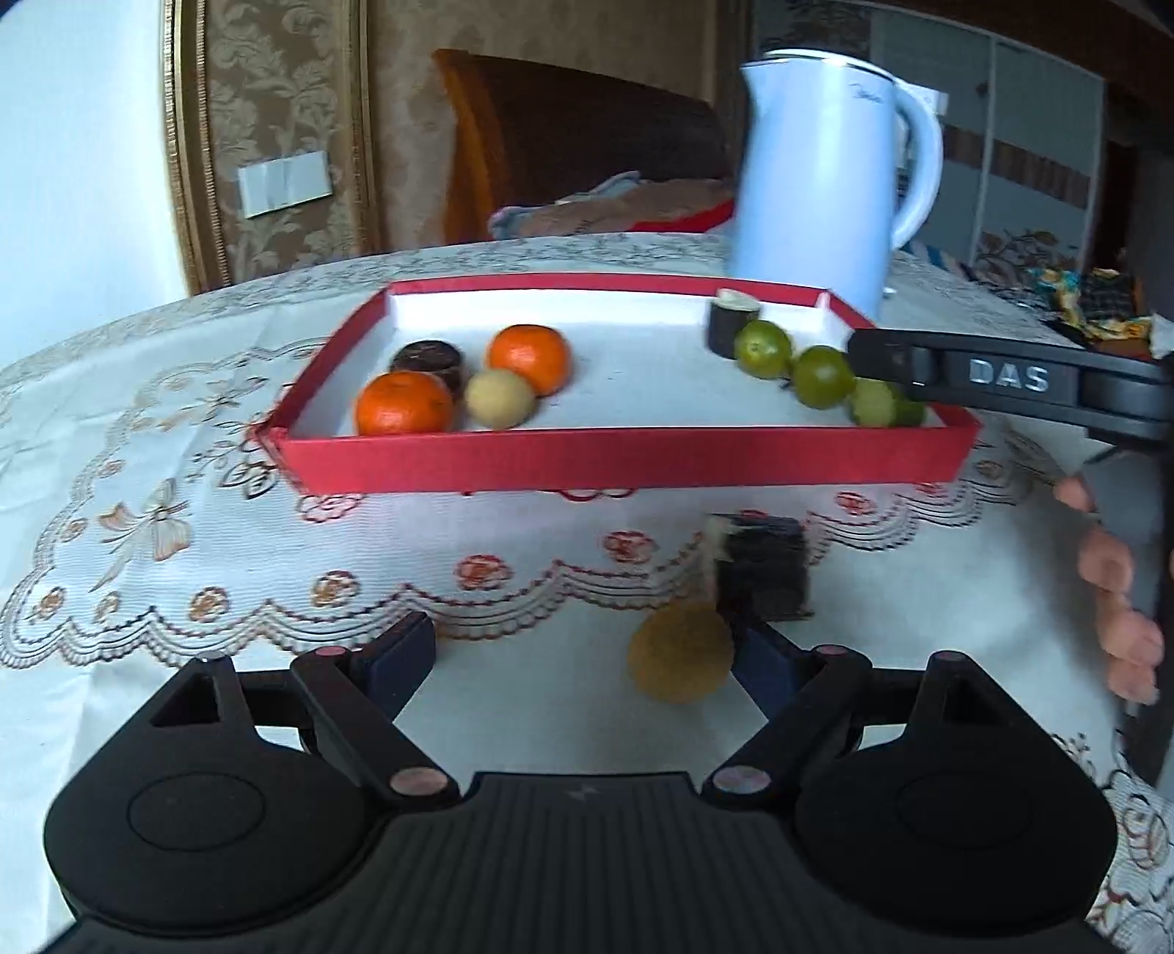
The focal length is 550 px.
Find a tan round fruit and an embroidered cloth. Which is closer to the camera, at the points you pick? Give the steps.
Tan round fruit: at (500, 398), depth ≈ 24.0 cm
Embroidered cloth: at (183, 514), depth ≈ 20.2 cm
Compare the depths: 20.2 < 24.0
Closer to the camera: embroidered cloth
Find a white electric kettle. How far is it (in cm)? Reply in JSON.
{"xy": [822, 168], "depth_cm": 35.4}
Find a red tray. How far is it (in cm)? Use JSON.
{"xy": [624, 459], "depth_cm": 20.9}
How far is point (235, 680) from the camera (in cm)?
7.8
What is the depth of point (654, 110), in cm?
164.9
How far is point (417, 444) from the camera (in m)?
0.195
